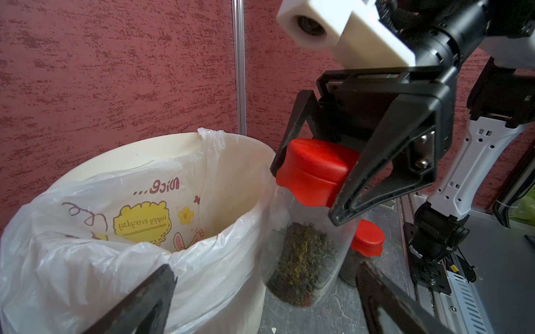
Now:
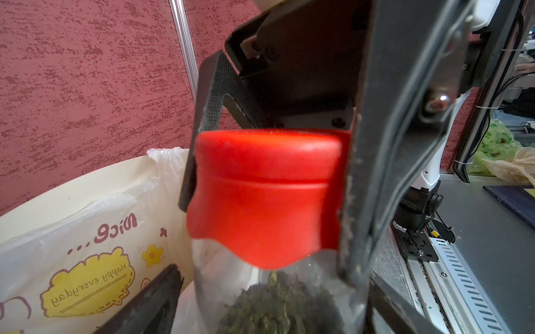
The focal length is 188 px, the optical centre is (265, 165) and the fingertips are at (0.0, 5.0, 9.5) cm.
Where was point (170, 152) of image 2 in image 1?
[216, 134]
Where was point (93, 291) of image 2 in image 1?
[143, 228]
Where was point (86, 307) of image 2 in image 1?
[138, 238]
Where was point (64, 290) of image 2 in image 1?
[126, 221]
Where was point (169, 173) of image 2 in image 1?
[212, 150]
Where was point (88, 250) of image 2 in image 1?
[145, 196]
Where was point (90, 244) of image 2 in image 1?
[147, 192]
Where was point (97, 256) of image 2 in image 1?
[149, 203]
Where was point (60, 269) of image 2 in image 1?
[126, 204]
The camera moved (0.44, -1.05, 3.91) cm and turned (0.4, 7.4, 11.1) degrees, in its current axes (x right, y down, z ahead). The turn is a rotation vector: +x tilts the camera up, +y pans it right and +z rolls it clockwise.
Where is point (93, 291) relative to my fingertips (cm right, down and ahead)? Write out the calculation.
Same point in image 1: (143, 228)
Lens distortion: small
With the camera's turn undone = (143, 228) rotated by (-0.4, -7.4, -11.1) degrees = (122, 263)
Shift in x = 122 - 93 = 29 px
Pixels from centre = 122 - 265 = -143 px
Depth = (focal length · move right - pixels from centre · move ahead) / shift = (188 · 0.44 - (-143) · 3.91) / 29 = (82.72 - (-559.13)) / 29 = 641.85 / 29 = 22.1 cm
Right of the camera ≈ -20.3 cm
Down from the camera ≈ 13.9 cm
Offset = (right, down, depth) - fingertips = (-20.3, 13.9, 22.1) - (0.0, 5.0, 9.5) = (-20.3, 8.9, 12.6) cm
Is that point where the fingertips would close? no
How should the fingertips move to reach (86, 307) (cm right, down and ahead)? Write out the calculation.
Same point in image 1: (138, 238)
Lens distortion: small
With the camera's turn undone = (138, 238) rotated by (-0.4, -7.4, -11.1) degrees = (118, 275)
Shift in x = 118 - 86 = 32 px
Pixels from centre = 118 - 265 = -147 px
Depth = (focal length · move right - pixels from centre · move ahead) / shift = (188 · 0.44 - (-147) · 3.91) / 32 = (82.72 - (-574.77)) / 32 = 657.49 / 32 = 20.5 cm
Right of the camera ≈ -19.6 cm
Down from the camera ≈ 14.6 cm
Offset = (right, down, depth) - fingertips = (-19.6, 14.6, 20.5) - (0.0, 5.0, 9.5) = (-19.6, 9.6, 11.0) cm
Is that point where the fingertips would close? no
